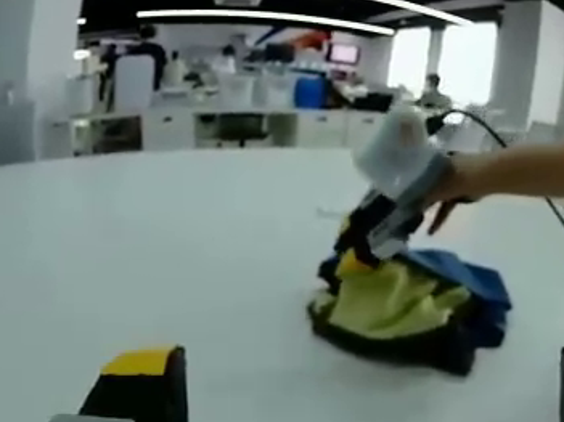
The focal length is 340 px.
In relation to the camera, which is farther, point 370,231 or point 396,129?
point 370,231

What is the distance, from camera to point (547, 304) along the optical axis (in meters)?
0.378

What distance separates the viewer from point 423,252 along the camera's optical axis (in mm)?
392

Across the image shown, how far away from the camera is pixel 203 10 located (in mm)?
5940

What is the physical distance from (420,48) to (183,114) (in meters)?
5.021

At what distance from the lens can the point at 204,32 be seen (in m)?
6.767

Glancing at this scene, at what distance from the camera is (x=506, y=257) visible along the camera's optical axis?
1.680 feet

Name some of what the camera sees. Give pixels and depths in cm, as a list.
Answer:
- garment (405, 308): 33.5 cm
- wide white counter (85, 263): 48.3 cm

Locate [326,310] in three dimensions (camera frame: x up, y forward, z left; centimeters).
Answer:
(-11.2, 37.2, -4.8)

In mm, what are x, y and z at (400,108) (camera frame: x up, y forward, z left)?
(89, 270, -99)

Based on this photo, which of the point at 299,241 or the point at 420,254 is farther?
the point at 299,241

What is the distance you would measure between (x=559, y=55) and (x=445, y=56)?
268.8 centimetres

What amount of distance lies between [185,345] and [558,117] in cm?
545.5

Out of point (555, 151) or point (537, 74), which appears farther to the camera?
point (537, 74)

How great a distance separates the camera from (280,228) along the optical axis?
2.048ft

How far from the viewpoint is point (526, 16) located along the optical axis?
9.928 ft

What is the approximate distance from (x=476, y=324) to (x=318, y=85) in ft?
8.130

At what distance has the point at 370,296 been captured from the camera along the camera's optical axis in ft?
1.149
